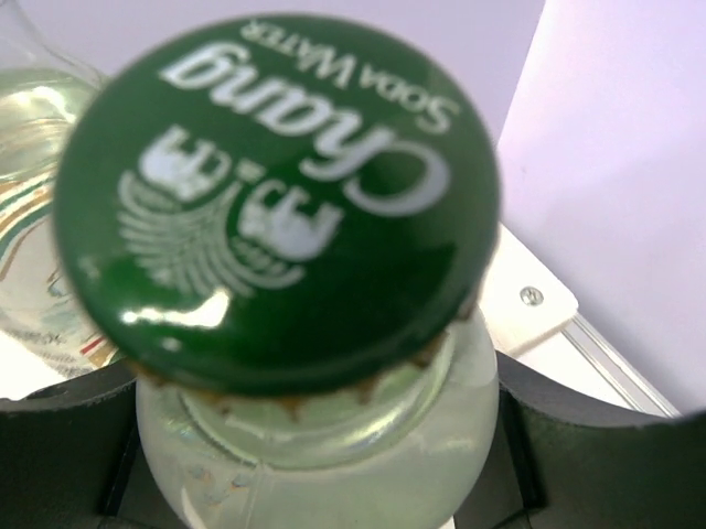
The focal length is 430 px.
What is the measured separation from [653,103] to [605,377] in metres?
0.341

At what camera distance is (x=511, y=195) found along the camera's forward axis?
2.360 feet

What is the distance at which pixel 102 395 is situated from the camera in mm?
74

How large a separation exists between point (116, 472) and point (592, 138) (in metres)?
0.623

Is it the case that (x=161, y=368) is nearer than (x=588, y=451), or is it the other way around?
(x=588, y=451)

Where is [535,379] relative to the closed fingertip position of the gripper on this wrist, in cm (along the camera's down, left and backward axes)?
(0.5, -4.3, 6.2)

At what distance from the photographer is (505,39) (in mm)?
544

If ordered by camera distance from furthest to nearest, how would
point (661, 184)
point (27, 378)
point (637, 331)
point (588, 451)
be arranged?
1. point (637, 331)
2. point (27, 378)
3. point (661, 184)
4. point (588, 451)

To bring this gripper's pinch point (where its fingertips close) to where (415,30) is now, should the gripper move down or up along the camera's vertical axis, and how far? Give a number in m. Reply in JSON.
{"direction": "up", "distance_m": 0.278}

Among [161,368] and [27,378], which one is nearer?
[161,368]

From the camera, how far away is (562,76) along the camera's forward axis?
553 millimetres

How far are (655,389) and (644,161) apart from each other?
30.3 cm

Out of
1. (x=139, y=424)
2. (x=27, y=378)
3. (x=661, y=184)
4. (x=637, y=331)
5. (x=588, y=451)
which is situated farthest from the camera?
(x=637, y=331)

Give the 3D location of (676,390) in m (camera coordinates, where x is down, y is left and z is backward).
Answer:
(0.165, -0.436, -0.572)

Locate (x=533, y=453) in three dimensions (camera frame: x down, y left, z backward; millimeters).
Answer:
(28, -27, -63)

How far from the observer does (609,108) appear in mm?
514

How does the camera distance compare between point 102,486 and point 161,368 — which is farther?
point 161,368

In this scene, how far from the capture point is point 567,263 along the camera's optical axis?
0.667 metres

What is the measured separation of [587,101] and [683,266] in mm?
230

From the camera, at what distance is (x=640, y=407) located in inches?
21.50

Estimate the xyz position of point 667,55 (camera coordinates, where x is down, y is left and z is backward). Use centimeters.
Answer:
(-21.8, -32.5, -43.9)

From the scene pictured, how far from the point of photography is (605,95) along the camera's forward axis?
0.512 m

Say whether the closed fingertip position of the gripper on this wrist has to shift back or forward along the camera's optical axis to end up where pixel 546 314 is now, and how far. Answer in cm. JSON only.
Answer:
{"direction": "forward", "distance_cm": 6.5}

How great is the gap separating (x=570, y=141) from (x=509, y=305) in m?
0.463

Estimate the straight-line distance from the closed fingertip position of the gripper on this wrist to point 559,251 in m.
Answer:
0.619

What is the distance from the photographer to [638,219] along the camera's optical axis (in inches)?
21.06

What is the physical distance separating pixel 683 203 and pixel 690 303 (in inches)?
5.00
